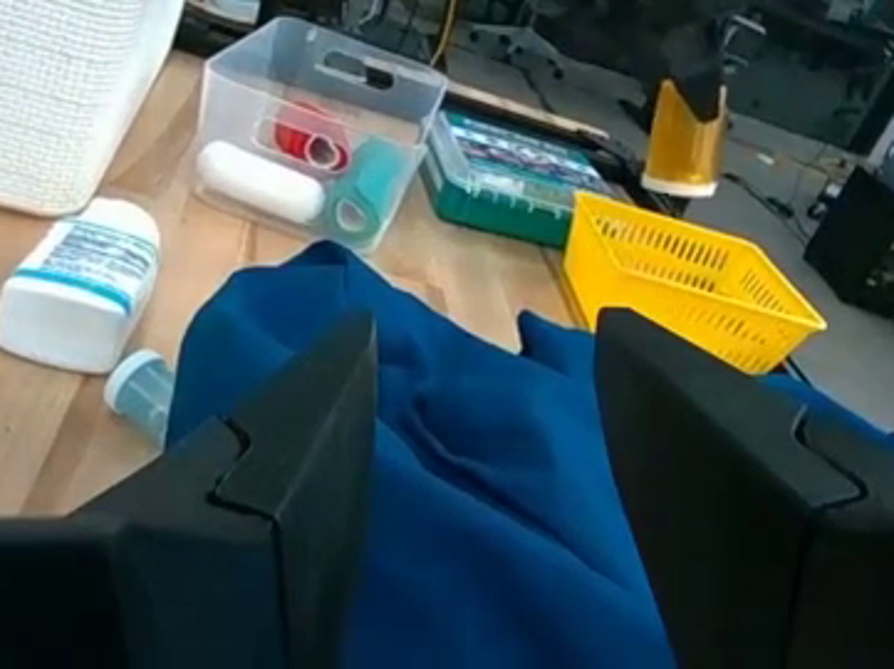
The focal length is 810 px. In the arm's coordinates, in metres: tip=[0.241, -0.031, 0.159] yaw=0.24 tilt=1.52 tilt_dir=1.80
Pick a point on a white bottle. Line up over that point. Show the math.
White bottle: at (75, 293)
Going straight down, the gripper lands: below the picture
Error right in the picture ~ -0.112 m
Error up in the picture ~ 0.182 m
Picture right, in the arm's axes = (cos(yaw), sin(yaw)) = (cos(0.24), sin(0.24)) = (0.971, 0.238)
Picture up, in the arm's axes = (-sin(yaw), cos(yaw)) = (-0.238, 0.971)
Move = error right * picture right + error up * picture up = -0.112 * (0.971, 0.238) + 0.182 * (-0.238, 0.971) = (-0.152, 0.150) m
New position = tip + move = (0.241, -0.031) + (-0.152, 0.150) = (0.089, 0.119) m
Length of the move = sqrt((-0.152)**2 + 0.150**2) = 0.214 m
Lined up to begin with (within 0.02 m)? 0.214 >= 0.02, so no
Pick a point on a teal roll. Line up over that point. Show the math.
Teal roll: at (362, 196)
Going straight down, the gripper lands: below the picture
Error right in the picture ~ -0.009 m
Error up in the picture ~ 0.356 m
Picture right, in the arm's axes = (cos(yaw), sin(yaw)) = (cos(0.24), sin(0.24)) = (0.971, 0.238)
Picture up, in the arm's axes = (-sin(yaw), cos(yaw)) = (-0.238, 0.971)
Move = error right * picture right + error up * picture up = -0.009 * (0.971, 0.238) + 0.356 * (-0.238, 0.971) = (-0.093, 0.344) m
New position = tip + move = (0.241, -0.031) + (-0.093, 0.344) = (0.148, 0.313) m
Length of the move = sqrt((-0.093)**2 + 0.344**2) = 0.356 m
Lined up to begin with (within 0.02 m)? 0.356 >= 0.02, so no
